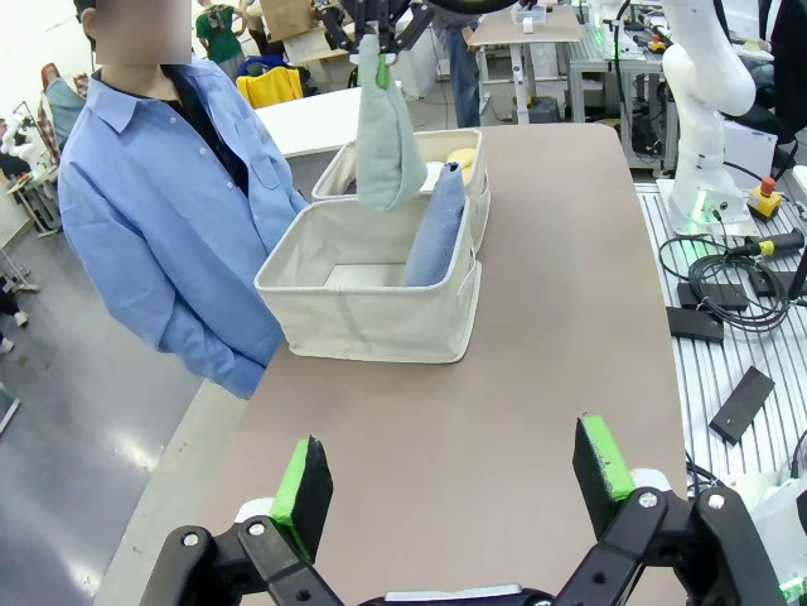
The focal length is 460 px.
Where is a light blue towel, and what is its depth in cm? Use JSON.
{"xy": [433, 249], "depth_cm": 62.8}
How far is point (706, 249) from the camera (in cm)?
85.6
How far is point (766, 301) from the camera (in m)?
0.717
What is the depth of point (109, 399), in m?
2.074
